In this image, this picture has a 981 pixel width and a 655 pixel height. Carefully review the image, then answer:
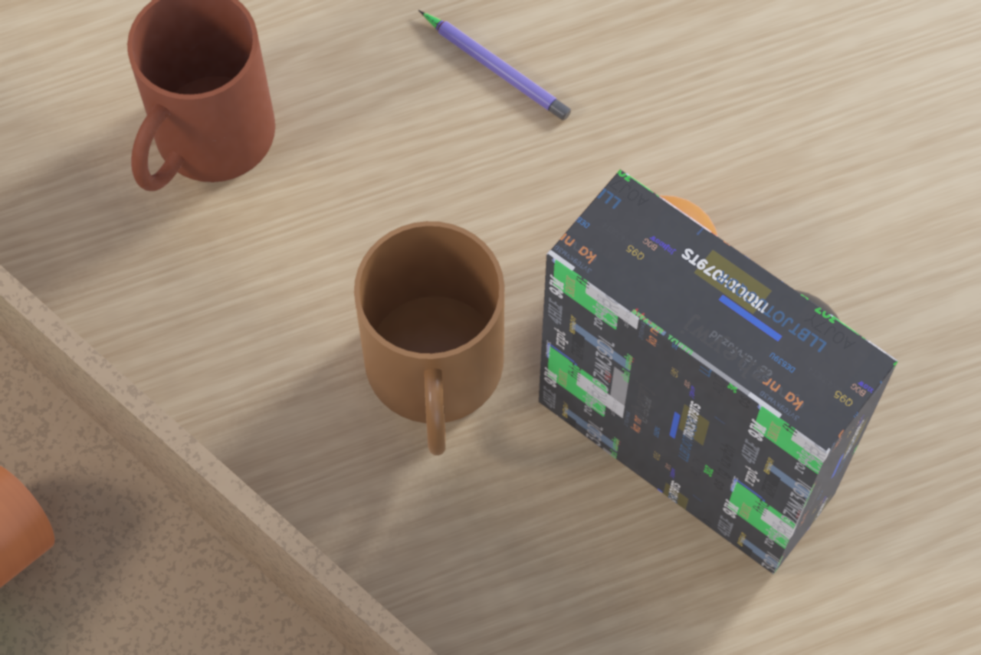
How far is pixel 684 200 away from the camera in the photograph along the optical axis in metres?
1.228

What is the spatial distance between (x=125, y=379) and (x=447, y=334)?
0.716 feet

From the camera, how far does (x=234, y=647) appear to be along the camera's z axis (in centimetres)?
117.1

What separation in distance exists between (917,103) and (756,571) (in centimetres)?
32.7

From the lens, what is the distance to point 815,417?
100.6cm

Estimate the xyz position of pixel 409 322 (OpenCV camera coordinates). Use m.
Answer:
(-0.049, -0.003, 1.248)

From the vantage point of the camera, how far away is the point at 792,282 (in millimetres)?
1262

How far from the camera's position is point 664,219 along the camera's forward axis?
3.436 ft

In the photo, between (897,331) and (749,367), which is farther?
(897,331)

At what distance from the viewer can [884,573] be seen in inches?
46.88

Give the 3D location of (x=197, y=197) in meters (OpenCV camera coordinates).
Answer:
(-0.182, -0.080, 1.286)

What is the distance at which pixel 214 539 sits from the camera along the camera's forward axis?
1.196 meters

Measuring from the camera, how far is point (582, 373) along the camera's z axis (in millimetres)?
1141

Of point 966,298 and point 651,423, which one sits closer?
point 651,423

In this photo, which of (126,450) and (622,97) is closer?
(126,450)

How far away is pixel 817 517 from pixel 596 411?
14.6cm

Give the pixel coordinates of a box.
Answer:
(703, 370)

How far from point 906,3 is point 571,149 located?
0.795 feet
